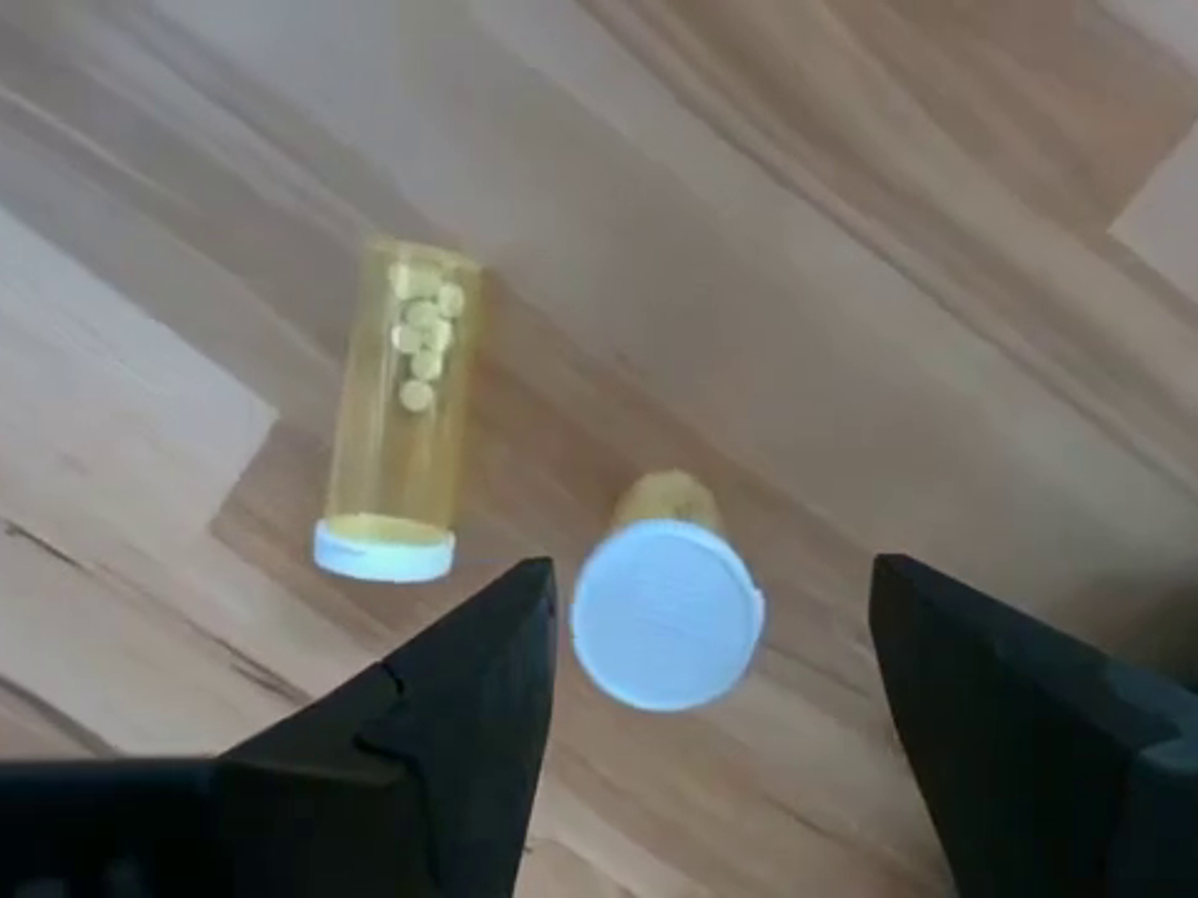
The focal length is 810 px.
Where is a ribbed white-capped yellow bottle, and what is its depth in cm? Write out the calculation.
Pixel: (388, 527)
Edges: (378, 579), (434, 247)
Size in pixels = sqrt((434 - 378)**2 + (579 - 247)**2) = 337 px
Physical size ~ 6.9 cm
Depth = focal length * physical size / size in pixels = 810 * 6.9 / 337 = 16.6 cm
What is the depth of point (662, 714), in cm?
18.1
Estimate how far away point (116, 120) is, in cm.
16.7
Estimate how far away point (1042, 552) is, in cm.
17.4
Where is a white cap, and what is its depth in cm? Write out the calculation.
Pixel: (670, 612)
Edges: (666, 520), (666, 709)
Size in pixels = 709 - 520 = 189 px
Physical size ~ 2.7 cm
Depth = focal length * physical size / size in pixels = 810 * 2.7 / 189 = 11.6 cm
